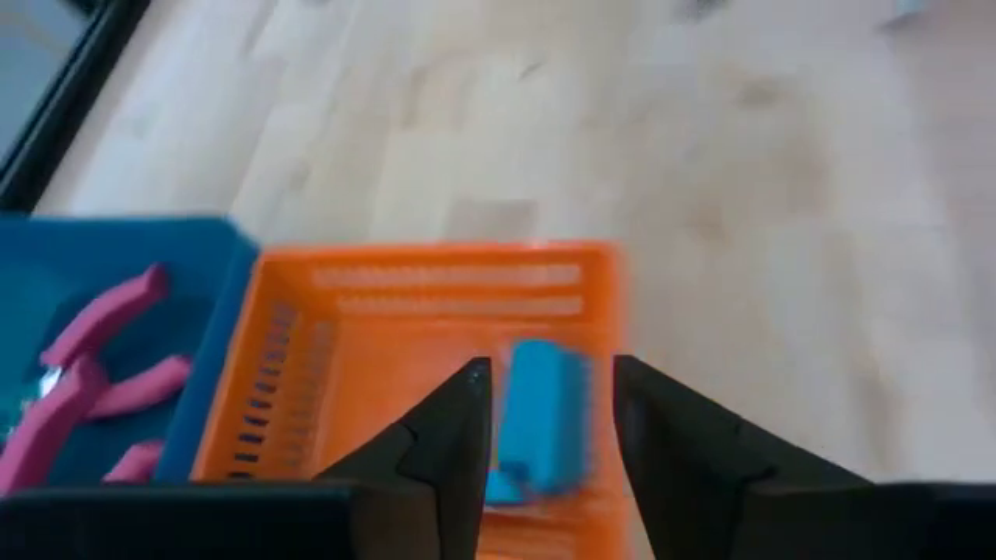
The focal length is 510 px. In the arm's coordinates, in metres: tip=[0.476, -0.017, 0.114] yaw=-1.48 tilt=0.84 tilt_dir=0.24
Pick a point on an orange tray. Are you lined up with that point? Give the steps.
Orange tray: at (368, 319)
Going straight down, the gripper lands at: (570, 451)
Gap right in the picture ≈ -0.096 m
Gap up in the picture ≈ 0.067 m
Picture right, in the arm's axes = (cos(yaw), sin(yaw)) = (cos(-1.48), sin(-1.48)) = (0.091, -0.996)
Picture up, in the arm's axes = (-sin(yaw), cos(yaw)) = (0.996, 0.091)
Move = gap right × picture right + gap up × picture up = -0.096 × (0.091, -0.996) + 0.067 × (0.996, 0.091) = (0.058, 0.102) m
Goal = tip + move = (0.476, -0.017) + (0.058, 0.102) = (0.534, 0.085) m
Distance to move = √(0.058² + 0.102²) = 0.117 m
Lined up (within 0.02 m)? 0.117 ≥ 0.02, so no
